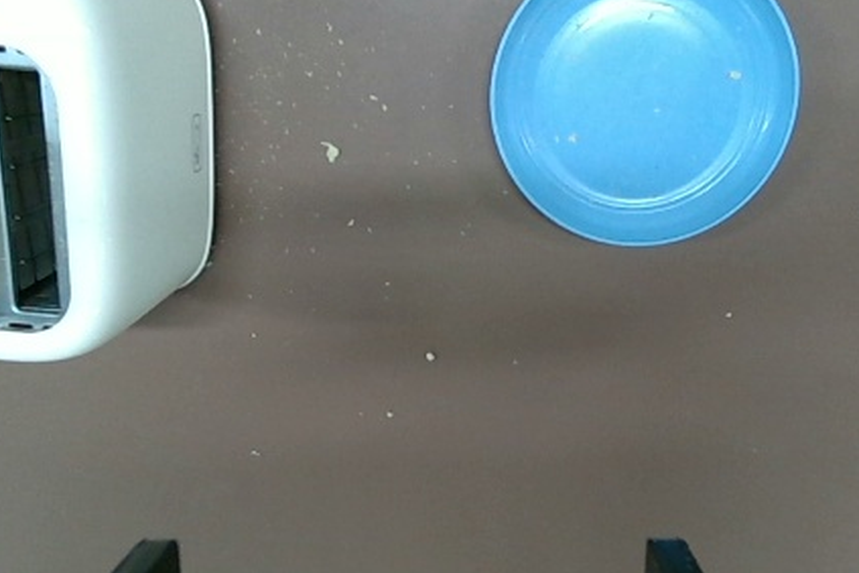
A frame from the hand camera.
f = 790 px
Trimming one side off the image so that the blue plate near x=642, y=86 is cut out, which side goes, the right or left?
right
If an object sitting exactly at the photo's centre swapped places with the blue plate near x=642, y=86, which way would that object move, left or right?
right
